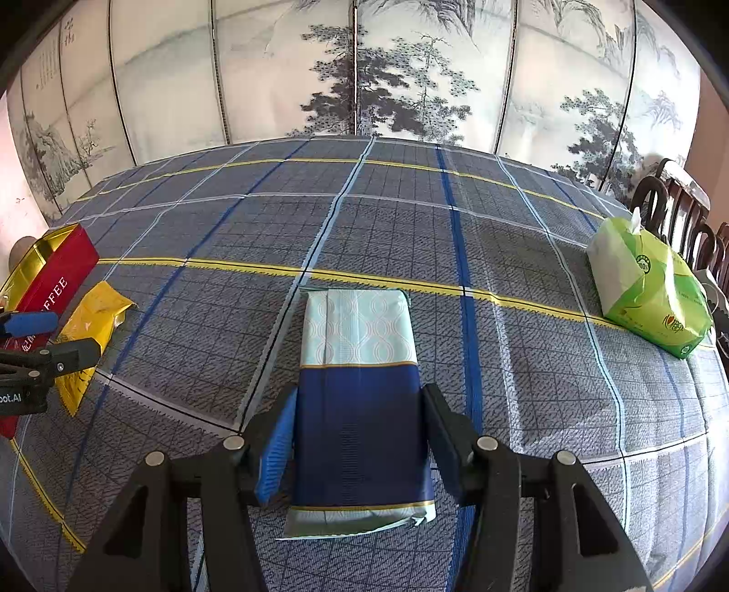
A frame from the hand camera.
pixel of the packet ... (360, 401)
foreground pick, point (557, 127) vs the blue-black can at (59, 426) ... not in view
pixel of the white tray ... not in view
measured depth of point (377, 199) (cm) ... 24.4
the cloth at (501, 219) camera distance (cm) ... 23.3
